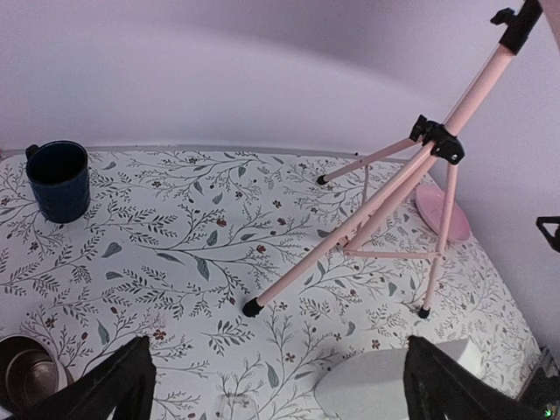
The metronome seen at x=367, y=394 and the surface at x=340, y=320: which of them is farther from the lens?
surface at x=340, y=320
